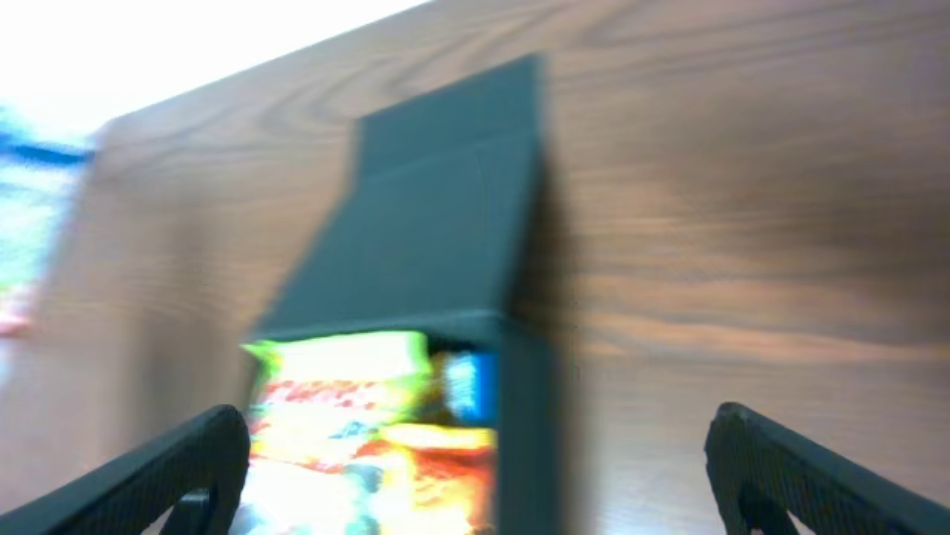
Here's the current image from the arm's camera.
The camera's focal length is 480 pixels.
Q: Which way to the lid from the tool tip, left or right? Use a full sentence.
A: Compared with the jaws, the lid is off to the left.
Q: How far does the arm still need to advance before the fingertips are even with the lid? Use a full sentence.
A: The gripper's remaining advance to be level with the lid is 22 centimetres.
